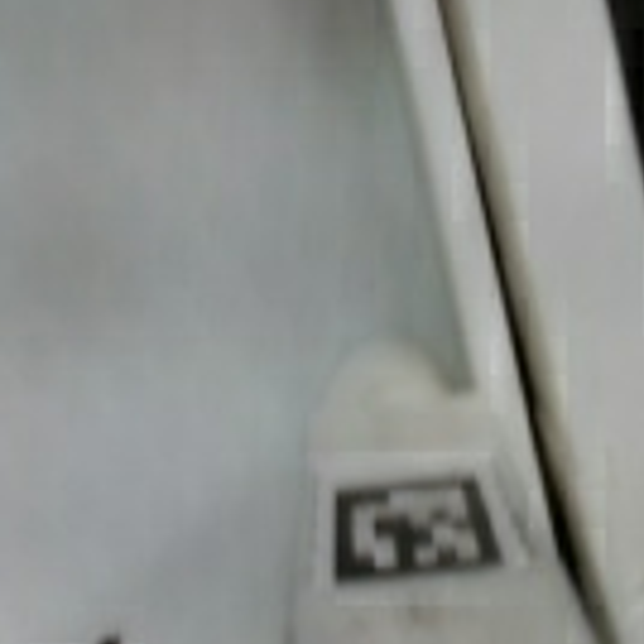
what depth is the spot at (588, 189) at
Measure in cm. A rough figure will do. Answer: 12 centimeters
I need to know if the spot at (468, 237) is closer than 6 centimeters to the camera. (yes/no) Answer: no
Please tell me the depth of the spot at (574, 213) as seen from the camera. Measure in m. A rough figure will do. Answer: 0.12 meters
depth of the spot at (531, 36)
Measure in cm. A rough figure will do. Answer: 12 centimeters
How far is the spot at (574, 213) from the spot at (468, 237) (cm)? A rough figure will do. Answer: 2 centimeters
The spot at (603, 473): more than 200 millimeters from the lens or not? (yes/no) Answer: no
